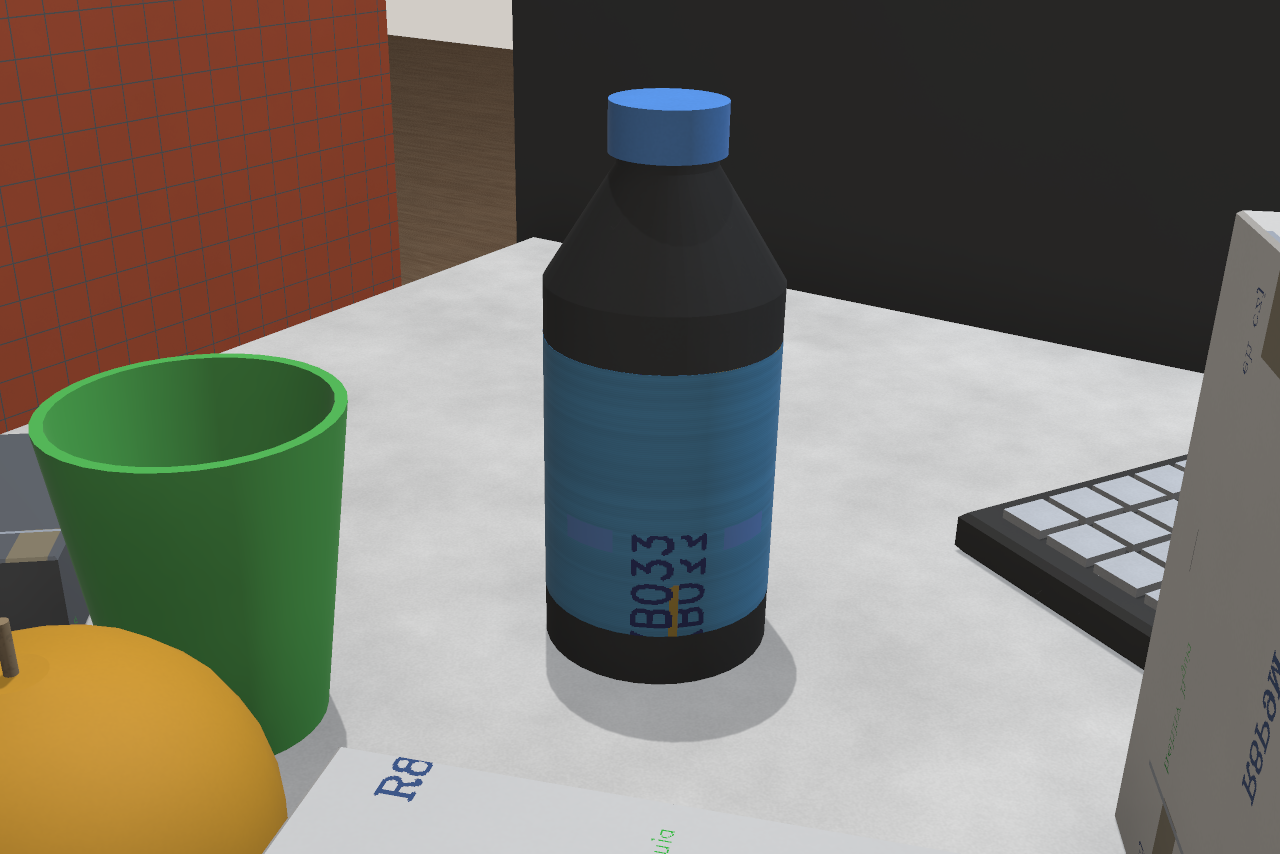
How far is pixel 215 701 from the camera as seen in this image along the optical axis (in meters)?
0.240

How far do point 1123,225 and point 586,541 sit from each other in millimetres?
337

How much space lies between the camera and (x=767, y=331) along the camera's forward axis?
0.332m

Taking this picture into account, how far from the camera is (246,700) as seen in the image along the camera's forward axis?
1.036 feet

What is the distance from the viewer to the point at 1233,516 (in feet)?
0.805

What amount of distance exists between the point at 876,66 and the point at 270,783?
1.533 feet

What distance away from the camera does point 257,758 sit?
0.788 feet

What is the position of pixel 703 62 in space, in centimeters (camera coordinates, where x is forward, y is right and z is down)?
(65.8, 3.1, -17.8)

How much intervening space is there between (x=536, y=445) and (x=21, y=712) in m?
0.289

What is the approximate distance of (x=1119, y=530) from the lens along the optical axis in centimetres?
40.8

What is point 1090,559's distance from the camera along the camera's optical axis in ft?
1.288

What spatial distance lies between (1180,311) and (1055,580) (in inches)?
9.18

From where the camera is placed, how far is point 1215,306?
1.855 feet

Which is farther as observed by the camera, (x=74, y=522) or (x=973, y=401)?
(x=973, y=401)

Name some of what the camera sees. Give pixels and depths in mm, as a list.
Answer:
- cup [213,526]: 289 mm

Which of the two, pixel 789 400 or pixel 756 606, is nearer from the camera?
pixel 756 606

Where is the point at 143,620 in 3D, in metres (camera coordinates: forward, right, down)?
(0.301, -0.111, 0.043)

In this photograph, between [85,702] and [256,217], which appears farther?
[256,217]
